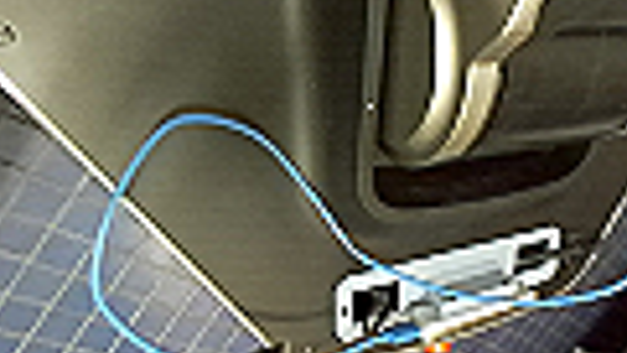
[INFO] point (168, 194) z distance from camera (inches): 10.6
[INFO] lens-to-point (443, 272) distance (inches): 14.2
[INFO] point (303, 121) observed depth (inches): 11.1
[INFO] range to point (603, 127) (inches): 10.7
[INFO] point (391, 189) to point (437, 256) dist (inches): 3.0
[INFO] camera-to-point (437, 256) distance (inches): 14.0
